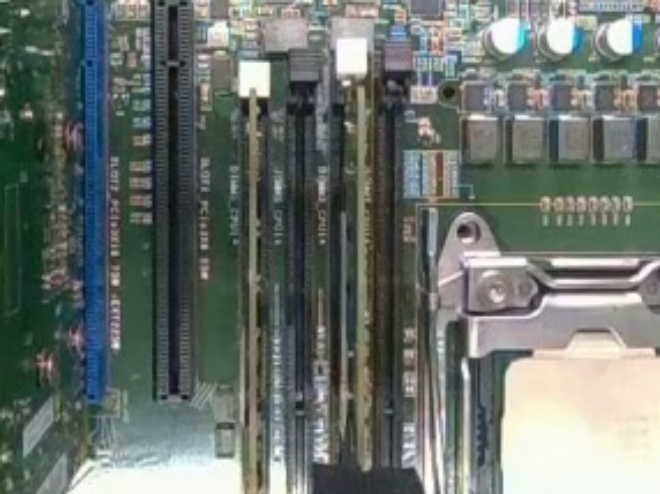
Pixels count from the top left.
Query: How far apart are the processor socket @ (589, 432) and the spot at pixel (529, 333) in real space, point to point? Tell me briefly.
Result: They're about 0.027m apart.
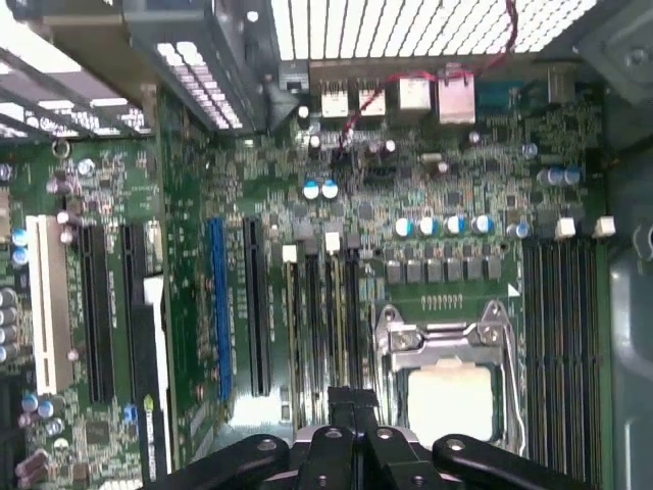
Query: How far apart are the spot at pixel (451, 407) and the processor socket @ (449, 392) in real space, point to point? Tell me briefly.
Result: They're about 0.008m apart.
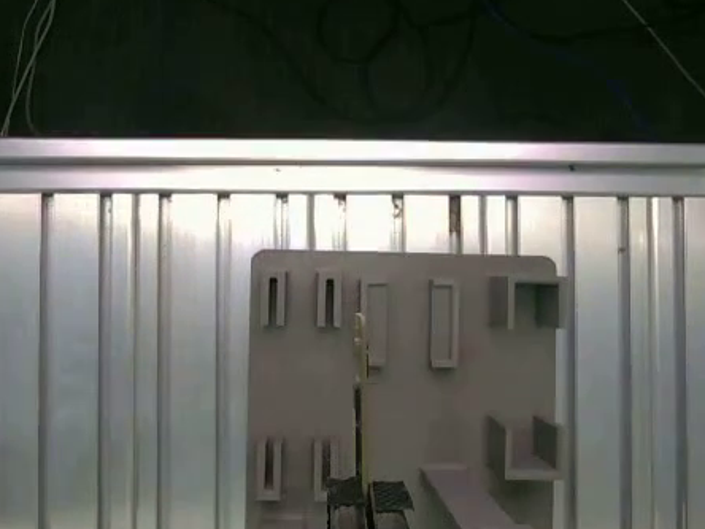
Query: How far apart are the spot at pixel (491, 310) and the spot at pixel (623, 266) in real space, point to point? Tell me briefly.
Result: They're about 0.105m apart.
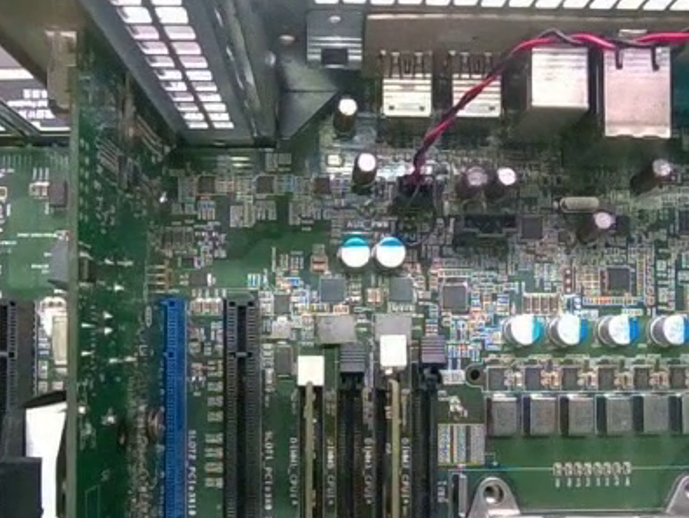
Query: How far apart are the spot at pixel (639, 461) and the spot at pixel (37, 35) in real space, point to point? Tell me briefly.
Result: They're about 0.176m apart.
